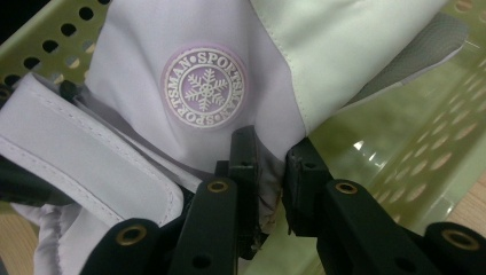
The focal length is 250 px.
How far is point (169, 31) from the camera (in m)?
0.08
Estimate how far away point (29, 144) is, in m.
0.09
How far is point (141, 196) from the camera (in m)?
0.09
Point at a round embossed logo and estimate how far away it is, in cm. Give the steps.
Pixel: (203, 77)
Endpoints: (163, 92), (244, 83)
Size in pixels = √((244 − 163)² + (92 − 83)²) = 81 px
True size ≈ 2.9 cm
Depth = focal length × true size / size in pixels = 250 × 2.9 / 81 = 9.0 cm
